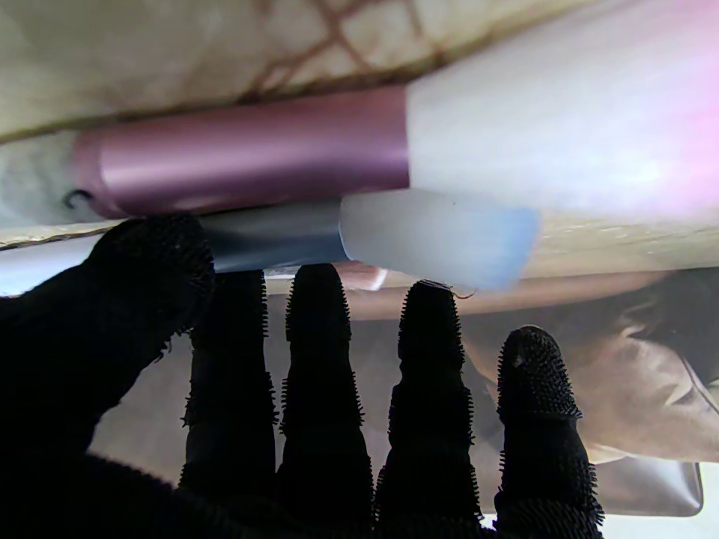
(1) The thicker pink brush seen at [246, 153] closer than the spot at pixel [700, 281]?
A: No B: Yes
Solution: B
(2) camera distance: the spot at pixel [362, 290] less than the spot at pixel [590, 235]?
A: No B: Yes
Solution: A
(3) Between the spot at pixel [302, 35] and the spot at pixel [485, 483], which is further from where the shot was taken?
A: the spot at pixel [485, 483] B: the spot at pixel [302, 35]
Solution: A
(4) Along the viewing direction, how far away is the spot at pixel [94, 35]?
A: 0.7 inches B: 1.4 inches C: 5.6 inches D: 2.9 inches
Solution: B
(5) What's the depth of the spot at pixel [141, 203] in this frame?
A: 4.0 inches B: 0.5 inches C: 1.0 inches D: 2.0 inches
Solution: D
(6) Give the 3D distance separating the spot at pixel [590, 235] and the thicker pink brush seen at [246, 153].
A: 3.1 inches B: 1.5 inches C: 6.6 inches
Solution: C
